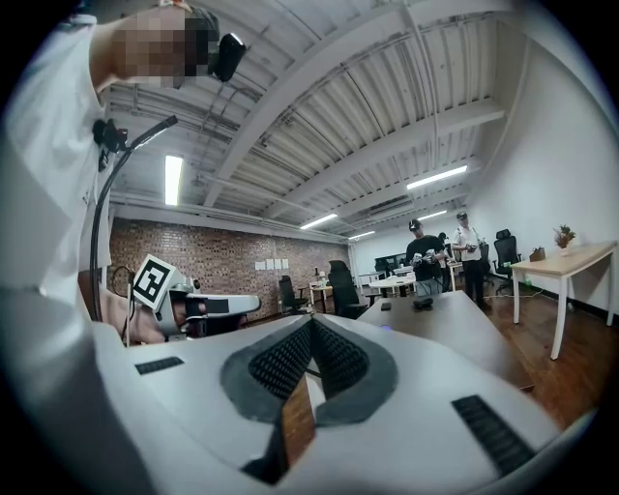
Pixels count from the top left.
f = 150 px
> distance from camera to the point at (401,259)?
513 centimeters
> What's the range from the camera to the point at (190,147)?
153 centimeters
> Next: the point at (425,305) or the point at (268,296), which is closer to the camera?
the point at (425,305)
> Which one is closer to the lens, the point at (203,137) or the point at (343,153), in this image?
the point at (203,137)
